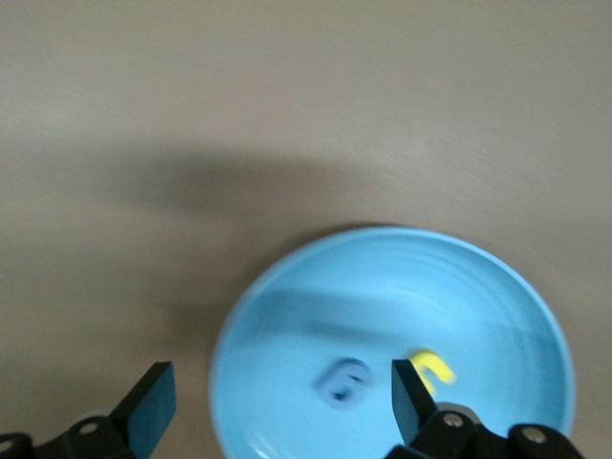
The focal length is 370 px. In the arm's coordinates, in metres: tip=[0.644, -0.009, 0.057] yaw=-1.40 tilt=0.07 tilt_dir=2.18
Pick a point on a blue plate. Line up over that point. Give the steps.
Blue plate: at (382, 238)
Going straight down, the gripper lands at: (294, 319)
Gap right in the picture: about 0.048 m
Gap up in the picture: about 0.051 m
Picture right, in the arm's axes = (cos(yaw), sin(yaw)) = (cos(-1.40), sin(-1.40)) = (0.170, -0.985)
Picture up, in the arm's axes = (-sin(yaw), cos(yaw)) = (0.985, 0.170)
Move = gap right * picture right + gap up * picture up = 0.048 * (0.170, -0.985) + 0.051 * (0.985, 0.170) = (0.058, -0.039) m
New position = tip + move = (0.644, -0.009) + (0.058, -0.039) = (0.702, -0.048) m
Distance to move = sqrt(0.058^2 + (-0.039)^2) = 0.070 m
Lined up already (within 0.02 m)? 0.070 >= 0.02, so no
